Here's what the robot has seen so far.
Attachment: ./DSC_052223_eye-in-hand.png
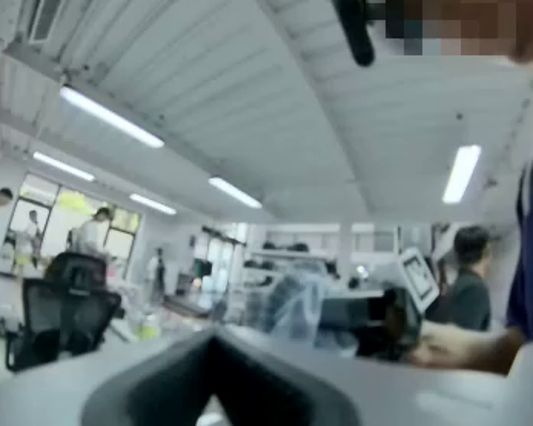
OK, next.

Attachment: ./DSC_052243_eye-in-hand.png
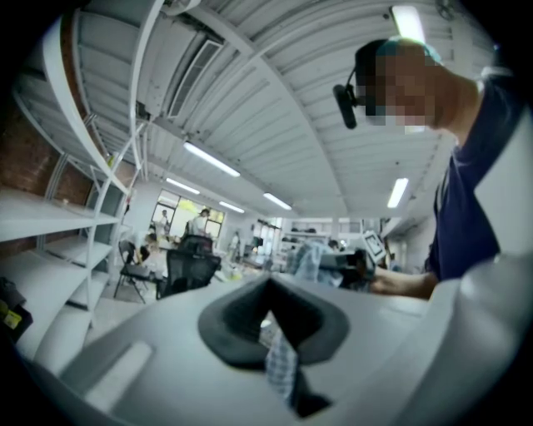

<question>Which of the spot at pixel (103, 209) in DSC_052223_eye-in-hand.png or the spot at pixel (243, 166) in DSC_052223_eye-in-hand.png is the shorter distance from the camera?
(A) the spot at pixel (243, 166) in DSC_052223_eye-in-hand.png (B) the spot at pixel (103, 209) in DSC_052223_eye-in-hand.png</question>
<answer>B</answer>
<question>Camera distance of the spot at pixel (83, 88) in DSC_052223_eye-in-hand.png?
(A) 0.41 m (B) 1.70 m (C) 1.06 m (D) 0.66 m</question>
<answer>B</answer>
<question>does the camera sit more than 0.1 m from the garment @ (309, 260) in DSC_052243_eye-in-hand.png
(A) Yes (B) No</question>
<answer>A</answer>
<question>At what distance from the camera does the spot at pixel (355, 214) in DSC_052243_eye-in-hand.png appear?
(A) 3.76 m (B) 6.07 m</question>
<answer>A</answer>
